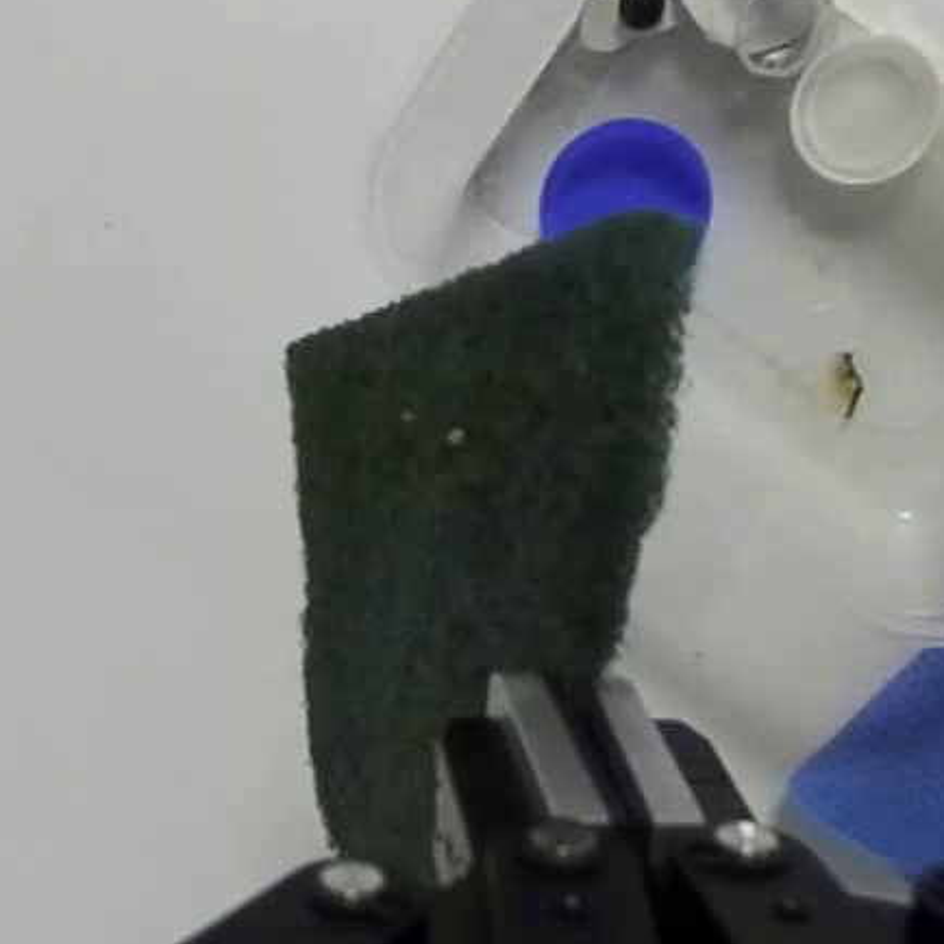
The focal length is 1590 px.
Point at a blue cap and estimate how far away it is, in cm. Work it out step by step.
Position in the image: (629, 164)
Edge pixels: (545, 181), (706, 169)
Span in pixels = sqrt((706 - 545)^2 + (181 - 169)^2) = 161 px
Real span: about 3.7 cm
Depth = focal length * real span / span in pixels = 1590 * 3.7 / 161 = 36.5 cm
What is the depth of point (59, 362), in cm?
43.3
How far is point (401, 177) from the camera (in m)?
0.39
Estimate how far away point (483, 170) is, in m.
0.38
